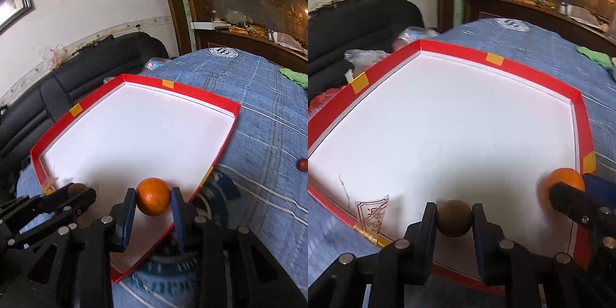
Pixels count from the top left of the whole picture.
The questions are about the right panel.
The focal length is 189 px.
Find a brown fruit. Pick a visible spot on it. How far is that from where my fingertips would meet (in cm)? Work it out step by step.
Where the fingertips would meet: at (453, 209), depth ~ 13.1 cm
Brown fruit: at (454, 217), depth ~ 10.2 cm
Ahead = object depth - fingertip depth = 10.2 - 13.1 = -2.9 cm
Right of the fingertips ~ 0.0 cm
Down from the fingertips ~ -0.2 cm
Total distance = sqrt(ahead**2 + right**2 + down**2) = sqrt((-2.9)**2 + 0.0**2 + (-0.2)**2) = 2.9 cm
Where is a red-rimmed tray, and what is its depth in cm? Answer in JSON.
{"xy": [542, 77], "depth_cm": 21.8}
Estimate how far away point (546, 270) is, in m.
0.06
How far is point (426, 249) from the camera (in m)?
0.07
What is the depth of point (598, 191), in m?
0.10
